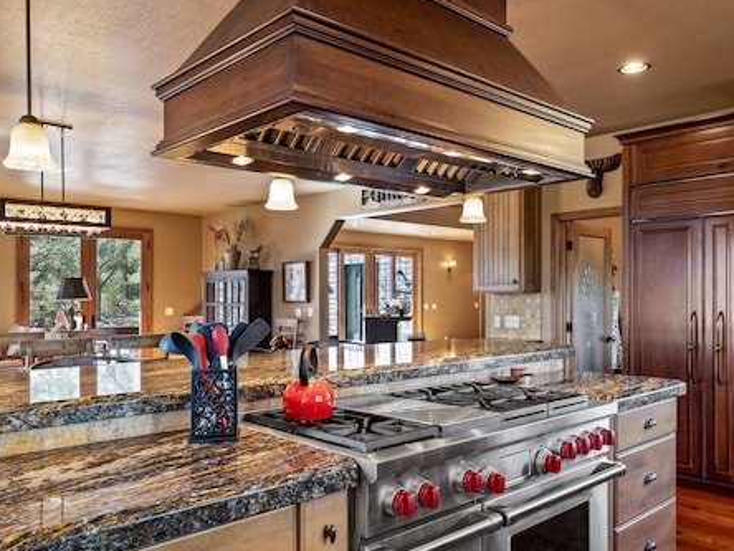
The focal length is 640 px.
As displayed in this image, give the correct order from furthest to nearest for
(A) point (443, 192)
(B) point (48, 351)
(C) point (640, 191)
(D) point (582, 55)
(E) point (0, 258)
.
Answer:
(E) point (0, 258)
(B) point (48, 351)
(C) point (640, 191)
(D) point (582, 55)
(A) point (443, 192)

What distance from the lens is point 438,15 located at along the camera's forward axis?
200 cm

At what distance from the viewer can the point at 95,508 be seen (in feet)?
3.89

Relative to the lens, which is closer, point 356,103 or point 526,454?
point 356,103

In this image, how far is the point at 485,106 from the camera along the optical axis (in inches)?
76.0

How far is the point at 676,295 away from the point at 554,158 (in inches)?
94.6

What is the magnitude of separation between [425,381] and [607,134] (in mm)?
3447

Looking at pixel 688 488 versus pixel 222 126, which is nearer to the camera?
pixel 222 126

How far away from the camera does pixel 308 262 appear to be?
8.54 metres

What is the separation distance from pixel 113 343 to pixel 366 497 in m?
4.29

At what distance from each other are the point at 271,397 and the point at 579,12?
2.26 meters

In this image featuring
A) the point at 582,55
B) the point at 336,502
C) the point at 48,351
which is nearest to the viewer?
the point at 336,502

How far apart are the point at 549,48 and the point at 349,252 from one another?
7880 millimetres

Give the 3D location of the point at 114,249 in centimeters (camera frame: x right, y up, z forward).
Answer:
(-380, 39, 983)

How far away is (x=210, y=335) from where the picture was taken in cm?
179

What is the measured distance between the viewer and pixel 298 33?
60.8 inches

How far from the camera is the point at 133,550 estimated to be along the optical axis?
45.0 inches

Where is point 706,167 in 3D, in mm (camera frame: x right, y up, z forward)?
(2121, 669, 3933)

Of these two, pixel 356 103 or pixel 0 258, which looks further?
pixel 0 258

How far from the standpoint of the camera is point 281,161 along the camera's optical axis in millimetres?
2099

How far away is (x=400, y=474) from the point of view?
1.57 meters

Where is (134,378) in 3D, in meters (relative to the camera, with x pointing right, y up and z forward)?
(-0.76, -0.34, 2.13)

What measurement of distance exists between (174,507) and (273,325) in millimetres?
7990
